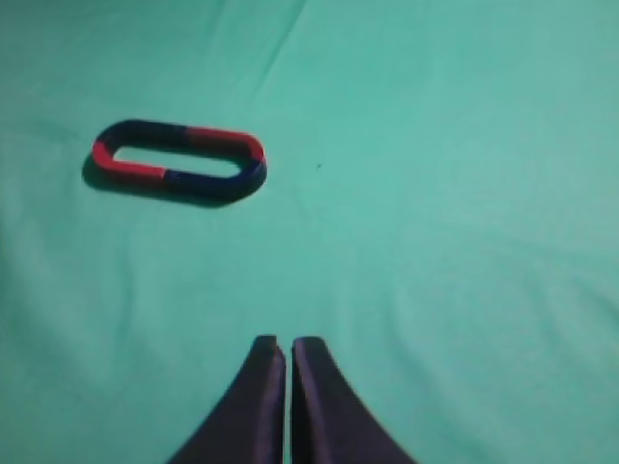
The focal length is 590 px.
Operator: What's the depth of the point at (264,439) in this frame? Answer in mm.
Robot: The camera is 79 mm from the point at (264,439).
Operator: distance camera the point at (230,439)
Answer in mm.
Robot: Approximately 78 mm.
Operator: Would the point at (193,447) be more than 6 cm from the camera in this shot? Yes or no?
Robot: Yes
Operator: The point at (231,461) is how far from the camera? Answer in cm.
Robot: It's 7.3 cm away.
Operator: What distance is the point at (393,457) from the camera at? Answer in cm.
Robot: I'd say 7.6 cm.
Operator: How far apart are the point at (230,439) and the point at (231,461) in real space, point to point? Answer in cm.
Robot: About 0.5 cm, straight-line.
